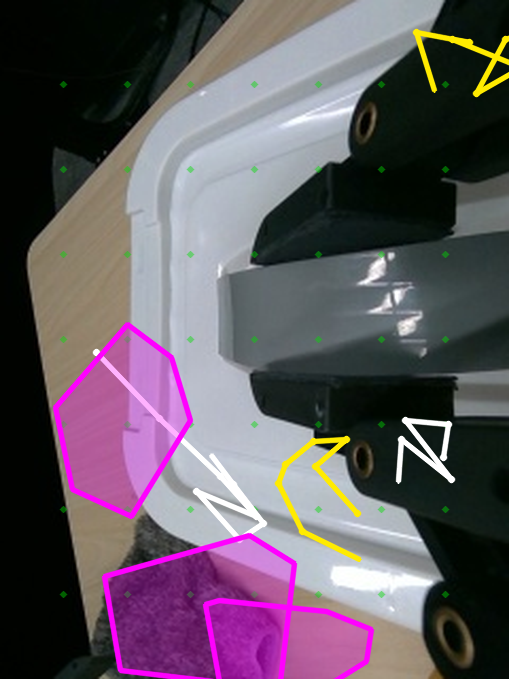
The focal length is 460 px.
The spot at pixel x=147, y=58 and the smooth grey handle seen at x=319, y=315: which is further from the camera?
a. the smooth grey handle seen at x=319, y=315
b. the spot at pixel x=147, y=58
b. the spot at pixel x=147, y=58
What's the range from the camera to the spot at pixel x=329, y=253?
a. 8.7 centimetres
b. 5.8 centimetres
a. 8.7 centimetres
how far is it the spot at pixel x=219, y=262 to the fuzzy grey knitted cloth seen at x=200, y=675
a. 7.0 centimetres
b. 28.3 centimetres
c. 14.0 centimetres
b. 28.3 centimetres
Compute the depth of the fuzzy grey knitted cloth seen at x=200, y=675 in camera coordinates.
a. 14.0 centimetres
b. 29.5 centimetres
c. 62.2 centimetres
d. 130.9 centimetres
b. 29.5 centimetres
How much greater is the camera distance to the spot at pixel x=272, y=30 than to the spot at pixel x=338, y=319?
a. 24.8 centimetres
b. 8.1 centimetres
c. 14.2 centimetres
a. 24.8 centimetres
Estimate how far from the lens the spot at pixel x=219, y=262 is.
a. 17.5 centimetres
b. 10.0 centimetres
a. 17.5 centimetres
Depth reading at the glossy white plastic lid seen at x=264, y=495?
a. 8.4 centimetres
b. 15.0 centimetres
b. 15.0 centimetres
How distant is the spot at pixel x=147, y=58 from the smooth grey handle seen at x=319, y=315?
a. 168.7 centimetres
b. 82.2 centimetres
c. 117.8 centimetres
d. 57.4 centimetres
a. 168.7 centimetres
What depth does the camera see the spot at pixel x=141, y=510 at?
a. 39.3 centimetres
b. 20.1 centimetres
a. 39.3 centimetres
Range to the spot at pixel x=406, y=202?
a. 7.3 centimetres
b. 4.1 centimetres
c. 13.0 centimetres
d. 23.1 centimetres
a. 7.3 centimetres
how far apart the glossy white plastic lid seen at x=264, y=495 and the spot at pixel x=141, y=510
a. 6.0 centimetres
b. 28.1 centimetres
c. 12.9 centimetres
b. 28.1 centimetres
